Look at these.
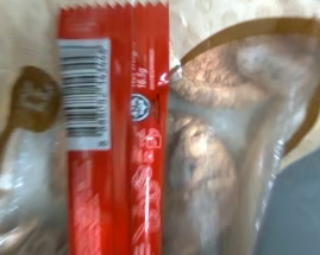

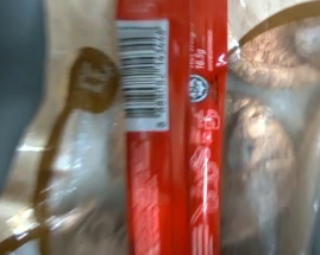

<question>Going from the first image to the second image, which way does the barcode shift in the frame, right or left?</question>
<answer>right</answer>
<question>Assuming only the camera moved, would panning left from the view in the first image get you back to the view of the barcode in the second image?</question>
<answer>yes</answer>
